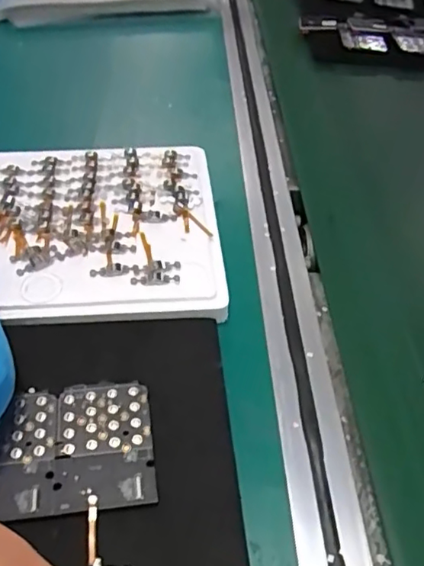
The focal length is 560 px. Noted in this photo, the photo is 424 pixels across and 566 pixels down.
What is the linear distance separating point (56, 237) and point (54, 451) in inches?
7.09

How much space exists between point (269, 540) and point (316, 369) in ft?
0.411

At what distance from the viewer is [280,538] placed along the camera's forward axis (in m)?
0.299

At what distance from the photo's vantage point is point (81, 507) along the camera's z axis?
0.962ft

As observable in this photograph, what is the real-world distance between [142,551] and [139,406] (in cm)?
8.4

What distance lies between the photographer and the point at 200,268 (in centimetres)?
41.7

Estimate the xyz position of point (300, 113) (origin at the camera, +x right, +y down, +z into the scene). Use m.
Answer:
(0.110, -0.210, 0.718)

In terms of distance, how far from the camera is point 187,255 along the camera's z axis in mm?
426

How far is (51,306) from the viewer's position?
39.0 cm

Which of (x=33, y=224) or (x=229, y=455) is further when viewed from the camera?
(x=33, y=224)

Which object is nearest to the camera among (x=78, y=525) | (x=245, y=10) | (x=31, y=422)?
(x=78, y=525)

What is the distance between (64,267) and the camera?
413 millimetres

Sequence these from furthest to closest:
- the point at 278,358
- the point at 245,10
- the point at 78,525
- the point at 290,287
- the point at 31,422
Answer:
the point at 245,10 → the point at 290,287 → the point at 278,358 → the point at 31,422 → the point at 78,525

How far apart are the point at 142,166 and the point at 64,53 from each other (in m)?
0.351

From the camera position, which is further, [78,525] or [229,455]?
[229,455]

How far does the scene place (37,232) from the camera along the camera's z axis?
43.7 centimetres

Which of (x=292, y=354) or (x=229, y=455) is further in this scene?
(x=292, y=354)

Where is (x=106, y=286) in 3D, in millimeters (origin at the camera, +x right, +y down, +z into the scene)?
(-76, 3, 403)

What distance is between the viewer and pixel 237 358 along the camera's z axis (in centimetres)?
38.4

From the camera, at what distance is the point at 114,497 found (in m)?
0.298

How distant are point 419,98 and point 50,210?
0.461 metres

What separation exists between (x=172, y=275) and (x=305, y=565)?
0.682ft

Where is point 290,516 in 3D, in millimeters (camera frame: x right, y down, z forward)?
(43, 129, 308)
